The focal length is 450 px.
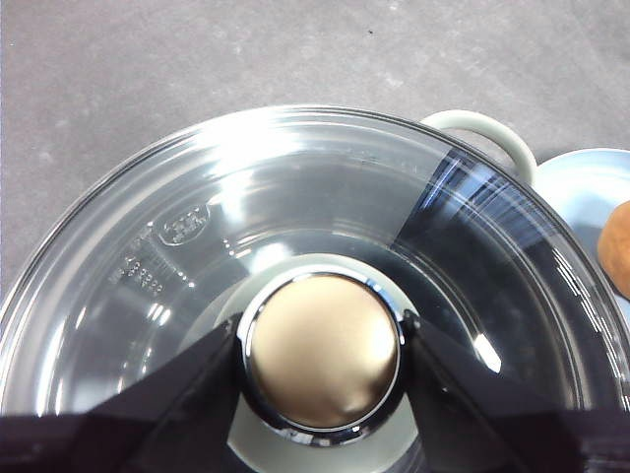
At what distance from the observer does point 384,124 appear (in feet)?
0.671

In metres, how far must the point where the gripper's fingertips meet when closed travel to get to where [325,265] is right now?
0.022

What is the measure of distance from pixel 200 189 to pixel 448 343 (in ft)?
0.443

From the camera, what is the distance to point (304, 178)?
21.1 cm

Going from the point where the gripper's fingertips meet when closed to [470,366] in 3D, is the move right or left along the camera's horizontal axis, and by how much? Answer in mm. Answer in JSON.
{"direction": "right", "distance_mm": 35}

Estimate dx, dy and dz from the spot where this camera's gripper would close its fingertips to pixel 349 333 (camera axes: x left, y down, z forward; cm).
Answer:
(-0.6, -0.4, -0.5)

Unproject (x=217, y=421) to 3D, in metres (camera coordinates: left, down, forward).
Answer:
(0.027, 0.047, 0.114)

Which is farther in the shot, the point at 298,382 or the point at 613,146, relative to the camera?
the point at 613,146

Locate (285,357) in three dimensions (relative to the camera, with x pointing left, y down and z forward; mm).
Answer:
(9, 31, 116)

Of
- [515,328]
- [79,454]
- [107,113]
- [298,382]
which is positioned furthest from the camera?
[107,113]

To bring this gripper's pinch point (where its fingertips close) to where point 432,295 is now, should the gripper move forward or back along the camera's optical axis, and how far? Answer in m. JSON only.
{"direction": "forward", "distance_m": 0.085}

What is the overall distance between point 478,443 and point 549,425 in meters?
0.016

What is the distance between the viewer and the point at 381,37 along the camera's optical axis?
16.30 inches

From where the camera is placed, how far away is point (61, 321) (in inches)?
7.20

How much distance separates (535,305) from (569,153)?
0.693 feet

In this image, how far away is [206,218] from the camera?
0.207 meters

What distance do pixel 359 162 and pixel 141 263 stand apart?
0.109 metres

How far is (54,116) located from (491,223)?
357mm

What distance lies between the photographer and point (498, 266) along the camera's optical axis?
0.649ft

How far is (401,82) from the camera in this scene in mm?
396

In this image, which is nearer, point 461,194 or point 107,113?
point 461,194

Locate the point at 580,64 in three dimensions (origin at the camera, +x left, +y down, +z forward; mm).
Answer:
(-234, -157, 408)

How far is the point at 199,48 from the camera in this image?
40.3cm

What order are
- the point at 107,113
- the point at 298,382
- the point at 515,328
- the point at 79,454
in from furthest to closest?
the point at 107,113 > the point at 515,328 > the point at 298,382 > the point at 79,454

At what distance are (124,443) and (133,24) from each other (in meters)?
0.424

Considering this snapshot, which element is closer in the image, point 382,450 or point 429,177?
point 382,450

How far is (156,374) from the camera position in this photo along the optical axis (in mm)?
105
